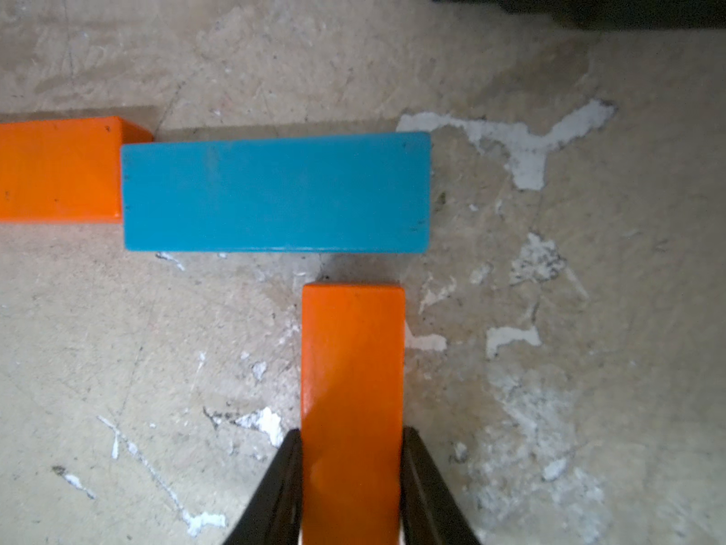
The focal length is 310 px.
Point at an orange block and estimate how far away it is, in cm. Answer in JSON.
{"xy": [352, 316], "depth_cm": 8.3}
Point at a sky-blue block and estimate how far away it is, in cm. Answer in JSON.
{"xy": [319, 194], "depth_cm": 8.3}
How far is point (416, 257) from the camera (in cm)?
9.5
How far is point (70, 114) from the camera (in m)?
0.109
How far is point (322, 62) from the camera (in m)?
0.096
